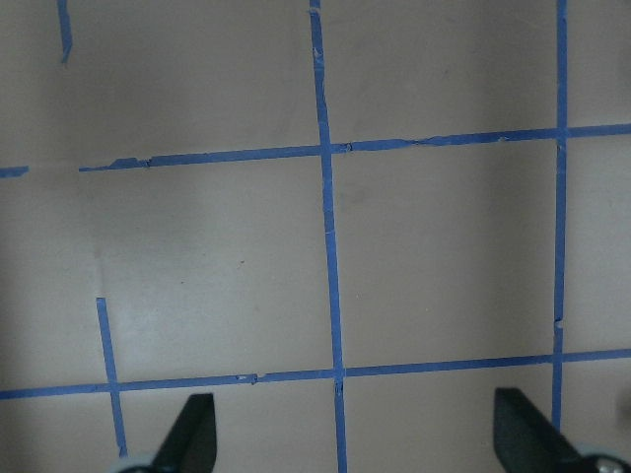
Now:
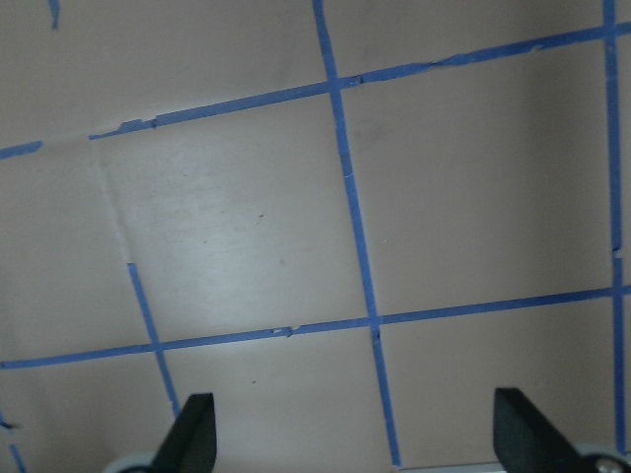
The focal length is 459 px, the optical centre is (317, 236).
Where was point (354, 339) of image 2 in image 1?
[317, 390]
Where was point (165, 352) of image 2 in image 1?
[121, 393]
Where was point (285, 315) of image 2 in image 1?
[253, 362]
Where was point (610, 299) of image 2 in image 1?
[551, 365]
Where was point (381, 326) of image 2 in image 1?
[344, 379]
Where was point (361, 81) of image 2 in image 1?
[350, 148]
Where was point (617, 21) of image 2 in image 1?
[568, 125]
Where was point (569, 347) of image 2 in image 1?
hidden
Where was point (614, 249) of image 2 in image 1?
[557, 320]
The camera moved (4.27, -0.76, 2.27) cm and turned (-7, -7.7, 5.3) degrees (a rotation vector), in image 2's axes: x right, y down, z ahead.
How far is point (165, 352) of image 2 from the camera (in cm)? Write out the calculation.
In image 1: (121, 393)
Lens distortion: small
Without the rotation = (121, 393) rotated by (7, 7.7, -5.3) degrees = (207, 340)
Shift in x = 207 - 165 = 42 px
Pixels from centre = 207 - 317 = -110 px
Depth = (focal length * move right - pixels from centre * move ahead) / shift = (459 * 4.27 - (-110) * 2.27) / 42 = (1959.93 - (-249.7)) / 42 = 2209.63 / 42 = 52.6 cm
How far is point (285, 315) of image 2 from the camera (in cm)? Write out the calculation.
In image 1: (253, 362)
Lens distortion: small
Without the rotation = (253, 362) rotated by (7, 7.7, -5.3) degrees = (325, 305)
Shift in x = 325 - 285 = 40 px
Pixels from centre = 325 - 317 = 8 px
Depth = (focal length * move right - pixels from centre * move ahead) / shift = (459 * 4.27 - 8 * 2.27) / 40 = (1959.93 - 18.16) / 40 = 1941.77 / 40 = 48.5 cm
